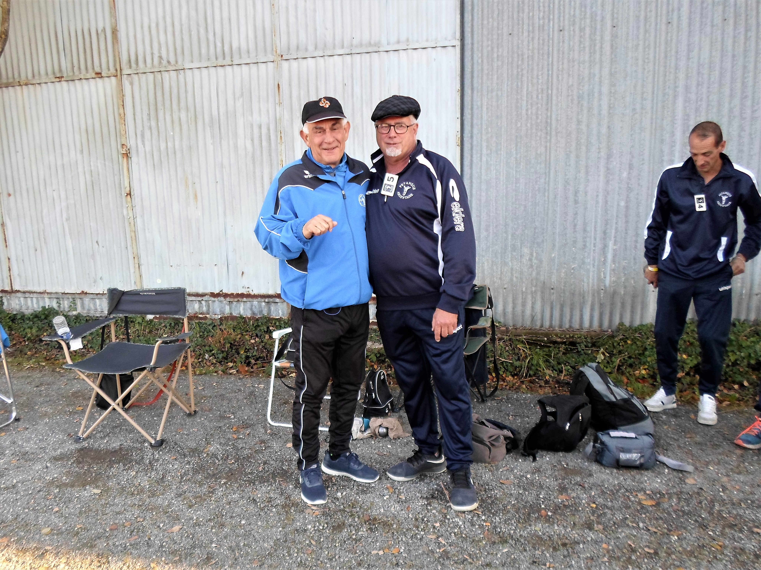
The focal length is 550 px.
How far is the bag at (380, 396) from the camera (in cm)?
344.6
